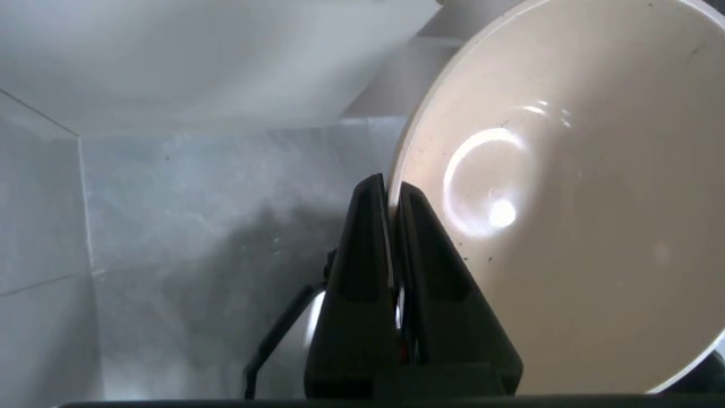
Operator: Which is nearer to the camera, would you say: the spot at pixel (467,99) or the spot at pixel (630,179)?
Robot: The spot at pixel (467,99)
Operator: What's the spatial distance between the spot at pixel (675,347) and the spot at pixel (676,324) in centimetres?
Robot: 0.9 centimetres
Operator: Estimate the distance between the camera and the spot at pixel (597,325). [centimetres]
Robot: 15.5 centimetres
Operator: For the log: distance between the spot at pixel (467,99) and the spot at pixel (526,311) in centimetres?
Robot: 9.4 centimetres
